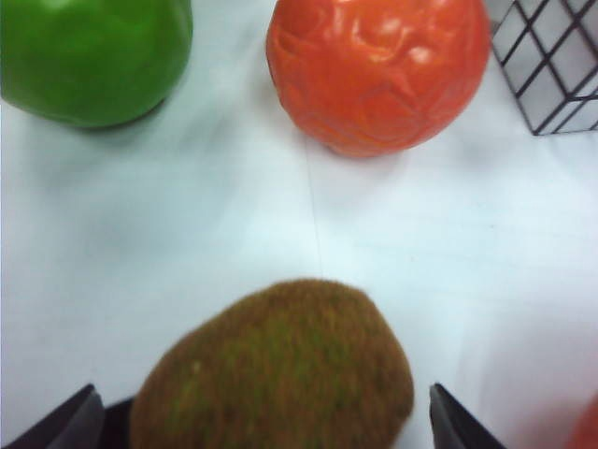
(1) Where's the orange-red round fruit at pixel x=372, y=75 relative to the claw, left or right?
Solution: right
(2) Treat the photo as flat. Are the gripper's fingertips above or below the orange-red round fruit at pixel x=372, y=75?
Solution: below
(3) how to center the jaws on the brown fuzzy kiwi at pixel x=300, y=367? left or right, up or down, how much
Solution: right 0.8 cm, then up 1.0 cm
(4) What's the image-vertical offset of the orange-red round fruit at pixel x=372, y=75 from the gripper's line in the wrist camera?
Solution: up 5.3 cm
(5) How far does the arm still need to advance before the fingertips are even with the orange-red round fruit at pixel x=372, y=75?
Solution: approx. 6.8 cm
